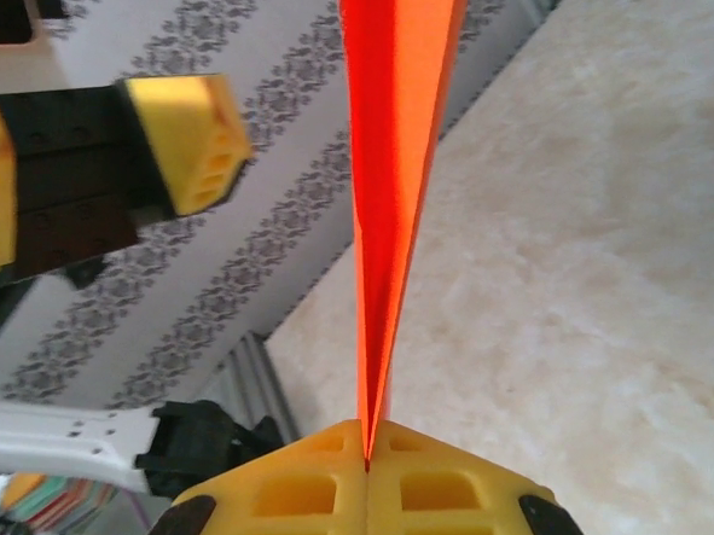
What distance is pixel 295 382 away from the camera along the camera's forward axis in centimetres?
60.8

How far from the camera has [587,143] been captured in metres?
0.492

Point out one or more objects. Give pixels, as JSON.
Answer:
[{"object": "paper", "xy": [392, 176]}]

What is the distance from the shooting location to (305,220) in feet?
2.487

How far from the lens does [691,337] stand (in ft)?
1.034

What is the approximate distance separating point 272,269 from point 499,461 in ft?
1.628

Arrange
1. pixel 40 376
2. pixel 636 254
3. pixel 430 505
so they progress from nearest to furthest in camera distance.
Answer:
pixel 430 505
pixel 636 254
pixel 40 376

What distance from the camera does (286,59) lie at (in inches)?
26.33

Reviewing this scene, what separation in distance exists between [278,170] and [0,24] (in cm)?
54.2

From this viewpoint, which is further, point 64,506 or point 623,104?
point 64,506

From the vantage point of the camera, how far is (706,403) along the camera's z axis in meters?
0.288

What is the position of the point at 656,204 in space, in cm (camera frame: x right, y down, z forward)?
(25.1, -5.3, 39.3)

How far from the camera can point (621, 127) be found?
47.1cm

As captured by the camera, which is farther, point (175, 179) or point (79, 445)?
point (79, 445)

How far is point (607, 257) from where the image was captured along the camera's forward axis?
0.396 m

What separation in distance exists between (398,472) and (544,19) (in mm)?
882

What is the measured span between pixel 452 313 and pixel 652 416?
21.1cm

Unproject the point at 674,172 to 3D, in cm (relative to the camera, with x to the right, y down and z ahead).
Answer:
(27.1, -8.2, 39.9)
